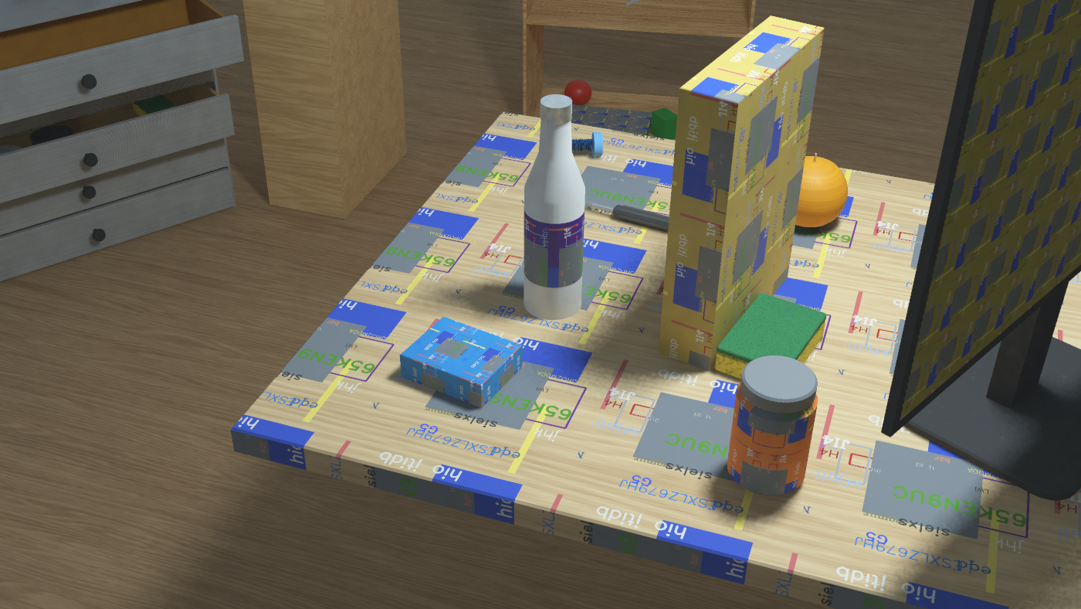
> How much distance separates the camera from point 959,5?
~3.91 m
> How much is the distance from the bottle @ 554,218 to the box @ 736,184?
~0.19 m
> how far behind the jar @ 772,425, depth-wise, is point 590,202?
~0.44 m
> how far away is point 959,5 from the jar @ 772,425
~3.27 m
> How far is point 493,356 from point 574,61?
~2.47 m
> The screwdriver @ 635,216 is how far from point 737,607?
~0.75 m
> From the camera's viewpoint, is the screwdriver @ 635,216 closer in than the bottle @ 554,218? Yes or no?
no
